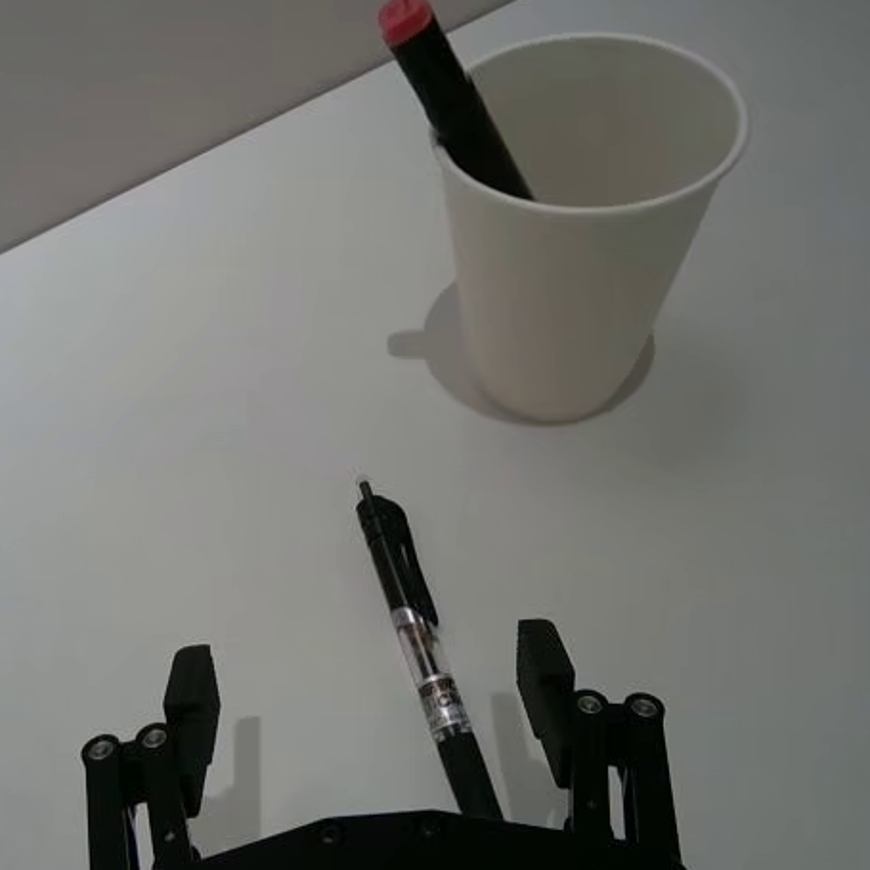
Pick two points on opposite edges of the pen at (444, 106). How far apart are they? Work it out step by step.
True span: about 1.5 cm
Edges: (427, 116), (476, 90)
Apparent span = sqrt((476 - 427)^2 + (116 - 90)^2) = 55 px
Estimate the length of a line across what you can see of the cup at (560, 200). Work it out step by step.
True span: about 12.3 cm
Edges: (474, 372), (642, 39)
Apparent span = sqrt((642 - 474)^2 + (372 - 39)^2) = 373 px
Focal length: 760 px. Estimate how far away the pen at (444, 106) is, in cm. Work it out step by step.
Depth = focal length * true span / apparent span = 760 * 1.5 / 55 = 20.7 cm
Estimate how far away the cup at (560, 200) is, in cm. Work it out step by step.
Depth = focal length * true span / apparent span = 760 * 12.3 / 373 = 25.1 cm
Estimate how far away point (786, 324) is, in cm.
30.3
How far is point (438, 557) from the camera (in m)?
0.261
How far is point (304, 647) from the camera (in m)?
0.247
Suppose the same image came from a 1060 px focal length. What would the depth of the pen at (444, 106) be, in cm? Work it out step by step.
Depth = focal length * true span / apparent span = 1060 * 1.5 / 55 = 28.9 cm
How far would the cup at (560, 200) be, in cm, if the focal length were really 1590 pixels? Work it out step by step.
Depth = focal length * true span / apparent span = 1590 * 12.3 / 373 = 52.4 cm
